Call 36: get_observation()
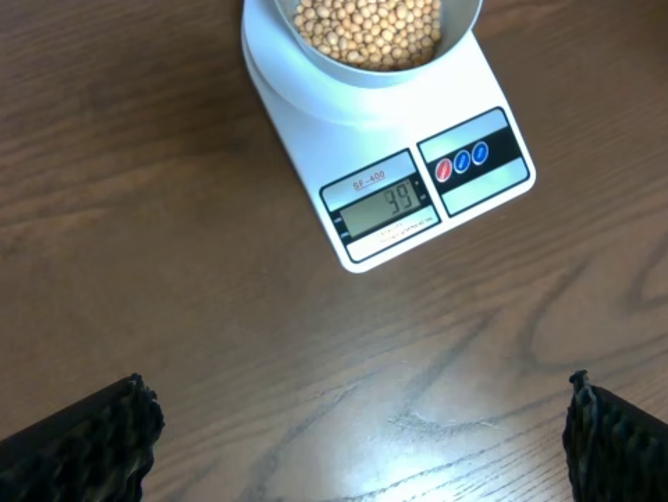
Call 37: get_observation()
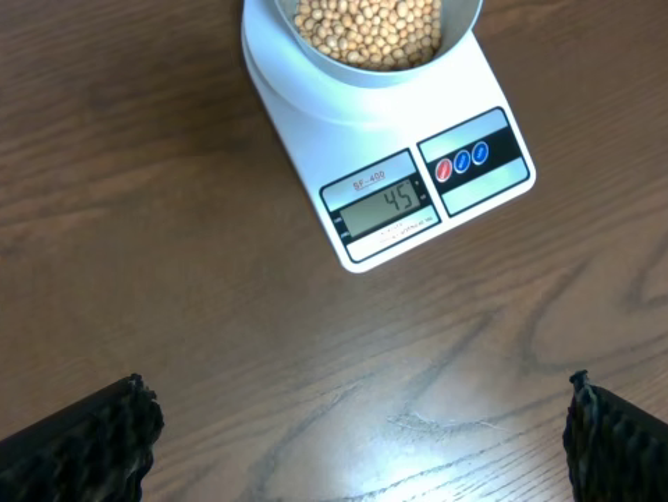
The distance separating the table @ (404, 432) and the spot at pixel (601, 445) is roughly 0.241 m.
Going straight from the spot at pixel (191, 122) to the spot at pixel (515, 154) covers 0.226 m.
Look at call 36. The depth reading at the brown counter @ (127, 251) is 0.311 m.
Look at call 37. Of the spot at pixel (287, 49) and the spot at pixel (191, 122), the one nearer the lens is the spot at pixel (287, 49).
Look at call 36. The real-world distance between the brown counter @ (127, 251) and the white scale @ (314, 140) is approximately 0.145 m.
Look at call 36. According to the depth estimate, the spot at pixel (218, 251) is 0.313 m from the camera.
